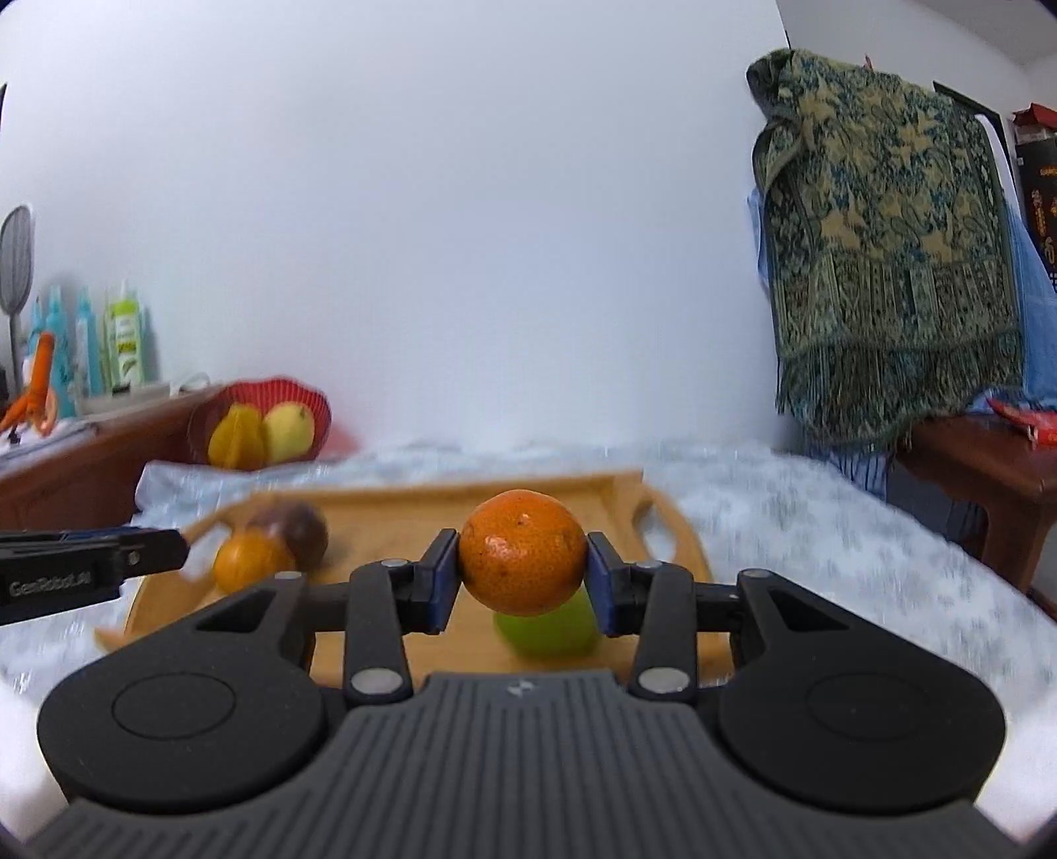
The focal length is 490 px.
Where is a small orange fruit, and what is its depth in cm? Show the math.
Position in the image: (522, 547)
Edges: (458, 552), (586, 552)
Size in pixels = 586 - 458 = 128 px
Actual size ≈ 3.4 cm
Depth = focal length × actual size / size in pixels = 490 × 3.4 / 128 = 13.0 cm
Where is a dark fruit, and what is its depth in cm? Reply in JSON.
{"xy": [295, 523], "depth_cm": 31.5}
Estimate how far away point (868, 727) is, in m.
0.040
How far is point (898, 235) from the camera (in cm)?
58.9
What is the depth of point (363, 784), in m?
0.038
